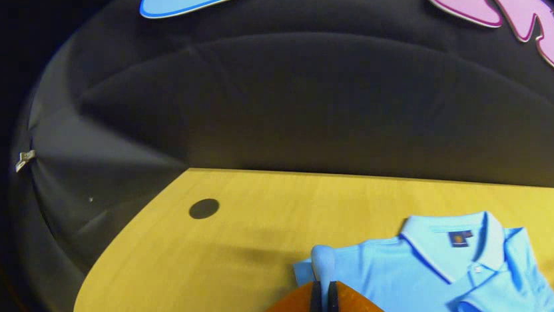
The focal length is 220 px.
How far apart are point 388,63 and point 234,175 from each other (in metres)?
0.321

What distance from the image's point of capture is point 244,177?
379mm

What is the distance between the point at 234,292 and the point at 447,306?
8.20 inches

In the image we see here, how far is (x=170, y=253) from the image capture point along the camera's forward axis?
0.708 feet

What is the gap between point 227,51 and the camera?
0.252 metres

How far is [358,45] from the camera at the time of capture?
210mm

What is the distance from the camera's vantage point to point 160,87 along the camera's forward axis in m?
0.302

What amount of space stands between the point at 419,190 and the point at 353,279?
0.210 meters

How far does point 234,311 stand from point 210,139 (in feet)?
0.977

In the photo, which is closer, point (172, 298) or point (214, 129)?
point (172, 298)

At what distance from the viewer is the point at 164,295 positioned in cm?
15.6

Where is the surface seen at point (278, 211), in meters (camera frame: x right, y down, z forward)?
(0.001, 0.083, 0.278)

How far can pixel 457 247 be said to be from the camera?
15.8cm

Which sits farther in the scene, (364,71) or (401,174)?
(401,174)

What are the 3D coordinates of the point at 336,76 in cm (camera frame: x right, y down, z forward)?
(6.8, -11.6, 24.3)

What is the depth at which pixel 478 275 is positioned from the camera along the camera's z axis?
0.358ft

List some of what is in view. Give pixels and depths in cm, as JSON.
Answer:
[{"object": "light-blue polo shirt", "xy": [434, 291], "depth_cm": 12.0}]

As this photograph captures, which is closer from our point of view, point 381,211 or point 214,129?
point 381,211
